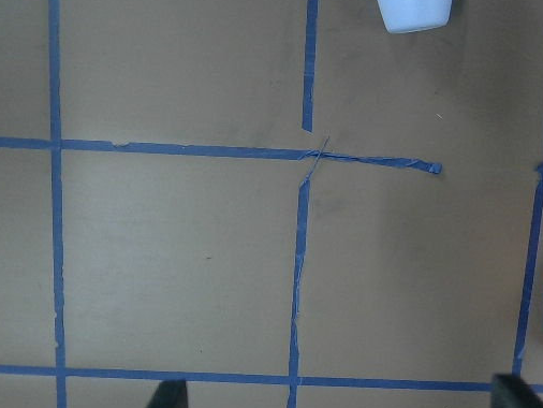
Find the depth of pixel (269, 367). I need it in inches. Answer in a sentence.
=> The image puts pixel (269, 367) at a depth of 20.7 inches.
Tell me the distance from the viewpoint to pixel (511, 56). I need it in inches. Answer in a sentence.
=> Pixel (511, 56) appears at a camera distance of 18.6 inches.
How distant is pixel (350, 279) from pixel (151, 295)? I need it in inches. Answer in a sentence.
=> The Euclidean distance from pixel (151, 295) to pixel (350, 279) measures 8.1 inches.
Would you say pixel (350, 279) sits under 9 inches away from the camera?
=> nope
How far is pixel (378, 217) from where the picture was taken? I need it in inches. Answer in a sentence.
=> The depth of pixel (378, 217) is 19.6 inches.
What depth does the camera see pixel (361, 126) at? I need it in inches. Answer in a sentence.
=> Along the camera's viewing axis, pixel (361, 126) is 19.1 inches out.
